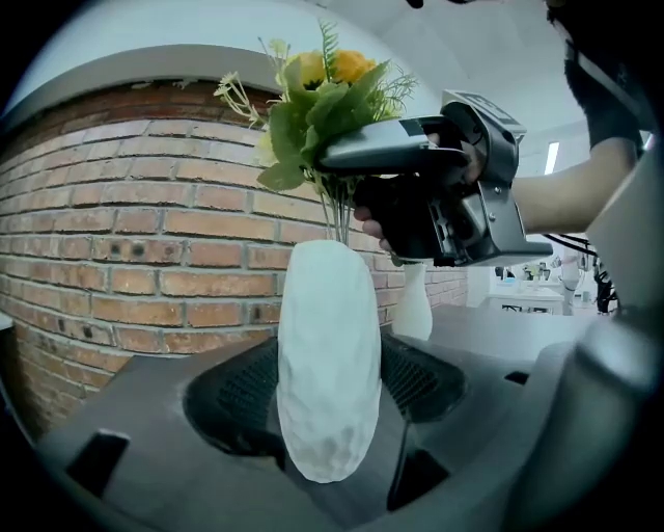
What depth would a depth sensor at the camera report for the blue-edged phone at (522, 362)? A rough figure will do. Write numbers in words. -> Not in this picture
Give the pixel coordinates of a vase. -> (330, 364)
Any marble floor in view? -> No
